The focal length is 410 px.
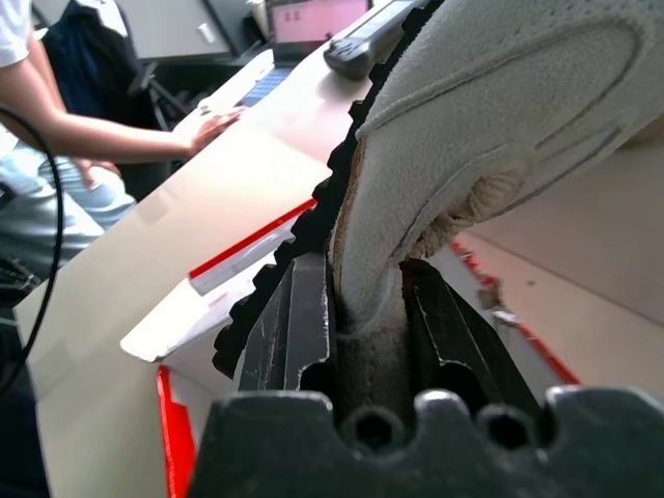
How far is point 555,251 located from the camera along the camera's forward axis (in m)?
0.27

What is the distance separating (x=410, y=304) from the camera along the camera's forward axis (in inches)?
2.96

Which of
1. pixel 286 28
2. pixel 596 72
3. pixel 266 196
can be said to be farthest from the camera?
pixel 286 28

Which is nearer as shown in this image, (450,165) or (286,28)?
(450,165)

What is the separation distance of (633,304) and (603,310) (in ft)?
0.05

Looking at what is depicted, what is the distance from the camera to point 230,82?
941 mm

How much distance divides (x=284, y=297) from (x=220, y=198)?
17.16 inches

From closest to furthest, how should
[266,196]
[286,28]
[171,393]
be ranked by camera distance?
1. [171,393]
2. [266,196]
3. [286,28]

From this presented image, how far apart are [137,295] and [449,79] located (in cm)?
43.0

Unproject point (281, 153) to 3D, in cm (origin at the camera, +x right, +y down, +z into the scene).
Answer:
(-5.5, -11.7, 50.1)

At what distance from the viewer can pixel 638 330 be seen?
22.2cm

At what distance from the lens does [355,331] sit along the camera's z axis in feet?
0.24

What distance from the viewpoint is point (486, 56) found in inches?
2.47

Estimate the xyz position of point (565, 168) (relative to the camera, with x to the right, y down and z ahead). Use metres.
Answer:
(0.045, -0.015, 0.076)

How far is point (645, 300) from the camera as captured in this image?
0.23 meters

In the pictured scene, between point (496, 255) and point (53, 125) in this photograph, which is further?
point (53, 125)

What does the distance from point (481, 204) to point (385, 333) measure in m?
0.03

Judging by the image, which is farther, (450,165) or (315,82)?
(315,82)

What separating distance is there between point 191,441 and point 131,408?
0.393 feet

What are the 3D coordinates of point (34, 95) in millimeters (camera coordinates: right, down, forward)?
(-419, -220, 581)

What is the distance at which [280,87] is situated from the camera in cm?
61.4

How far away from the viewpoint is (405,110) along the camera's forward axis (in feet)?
0.23
